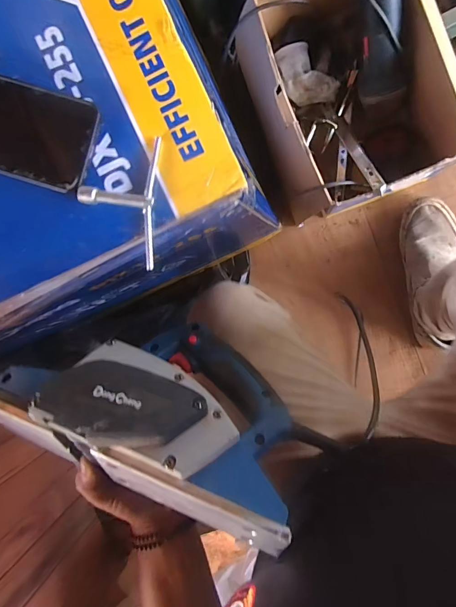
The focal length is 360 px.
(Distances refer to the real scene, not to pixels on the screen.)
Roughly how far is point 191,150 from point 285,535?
0.978 feet

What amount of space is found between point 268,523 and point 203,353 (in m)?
0.160

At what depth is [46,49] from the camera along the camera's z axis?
0.310m

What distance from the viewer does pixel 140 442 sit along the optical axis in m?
0.263

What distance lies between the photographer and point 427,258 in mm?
610

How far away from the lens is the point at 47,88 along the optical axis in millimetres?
304

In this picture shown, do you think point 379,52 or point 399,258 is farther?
point 399,258

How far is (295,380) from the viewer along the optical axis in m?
0.448

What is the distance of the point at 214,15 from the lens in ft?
2.139

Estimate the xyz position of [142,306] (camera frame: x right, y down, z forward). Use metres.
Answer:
(-0.173, 0.004, 0.768)

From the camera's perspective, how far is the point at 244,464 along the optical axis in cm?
27.5

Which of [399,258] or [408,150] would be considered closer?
[408,150]

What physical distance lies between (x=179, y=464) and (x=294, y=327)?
10.70 inches

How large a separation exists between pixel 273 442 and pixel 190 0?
76.5cm

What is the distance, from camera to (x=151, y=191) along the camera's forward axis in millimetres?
306

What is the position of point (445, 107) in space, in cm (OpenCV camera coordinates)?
(31.7, -28.6, 49.4)

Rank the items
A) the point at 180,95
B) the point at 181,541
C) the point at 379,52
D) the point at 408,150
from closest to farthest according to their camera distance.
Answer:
the point at 180,95, the point at 181,541, the point at 379,52, the point at 408,150

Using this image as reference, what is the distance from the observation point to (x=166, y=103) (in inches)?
11.87

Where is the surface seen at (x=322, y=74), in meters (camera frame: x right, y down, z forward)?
(0.159, -0.382, 0.578)

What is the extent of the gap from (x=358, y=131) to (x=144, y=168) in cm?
48.3

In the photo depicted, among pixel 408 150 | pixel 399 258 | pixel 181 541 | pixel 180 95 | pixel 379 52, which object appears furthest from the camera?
pixel 399 258

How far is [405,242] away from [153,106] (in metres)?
0.514

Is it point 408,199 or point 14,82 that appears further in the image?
point 408,199
